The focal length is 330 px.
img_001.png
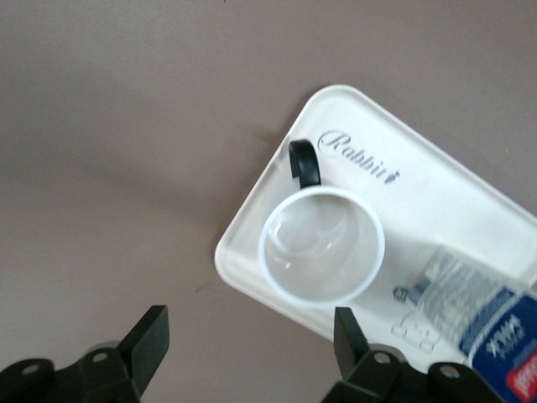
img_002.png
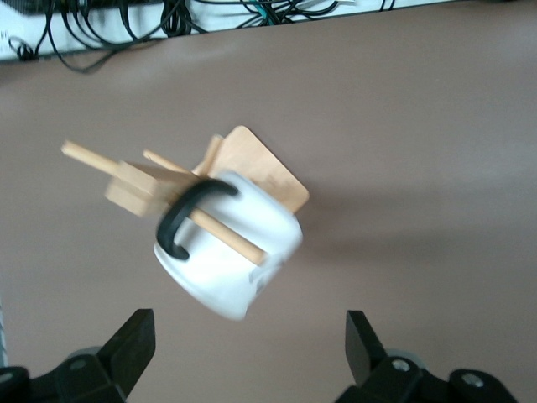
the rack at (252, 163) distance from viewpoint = 519 millimeters
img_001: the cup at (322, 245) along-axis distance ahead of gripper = 165 millimeters
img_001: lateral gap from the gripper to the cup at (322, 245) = 62 millimeters right
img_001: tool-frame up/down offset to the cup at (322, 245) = 7 millimeters up
